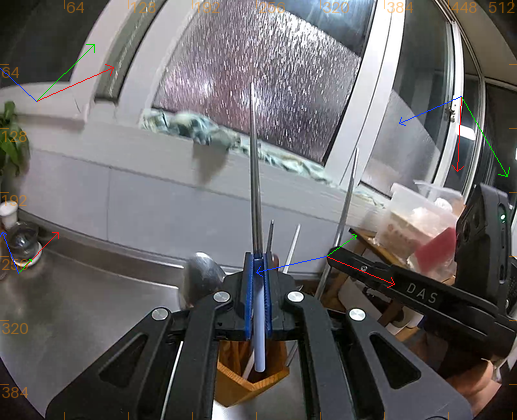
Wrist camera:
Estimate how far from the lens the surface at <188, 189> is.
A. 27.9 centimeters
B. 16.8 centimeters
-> A
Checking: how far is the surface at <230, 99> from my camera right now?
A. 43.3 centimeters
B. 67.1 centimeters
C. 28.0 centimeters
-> C
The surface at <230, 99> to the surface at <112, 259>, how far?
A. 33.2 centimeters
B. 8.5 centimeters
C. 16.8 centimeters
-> A
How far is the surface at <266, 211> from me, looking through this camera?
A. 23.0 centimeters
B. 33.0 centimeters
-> B
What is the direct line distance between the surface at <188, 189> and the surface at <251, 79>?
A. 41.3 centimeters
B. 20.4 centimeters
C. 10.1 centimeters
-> B
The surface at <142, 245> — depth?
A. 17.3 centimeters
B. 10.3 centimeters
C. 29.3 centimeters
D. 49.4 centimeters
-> C
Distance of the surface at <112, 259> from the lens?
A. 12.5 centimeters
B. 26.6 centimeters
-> B
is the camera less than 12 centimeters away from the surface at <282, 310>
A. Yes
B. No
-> A
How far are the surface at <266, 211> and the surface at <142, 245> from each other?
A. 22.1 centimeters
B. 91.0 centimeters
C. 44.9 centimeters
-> A
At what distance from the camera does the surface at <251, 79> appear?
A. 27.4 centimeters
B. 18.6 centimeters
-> A
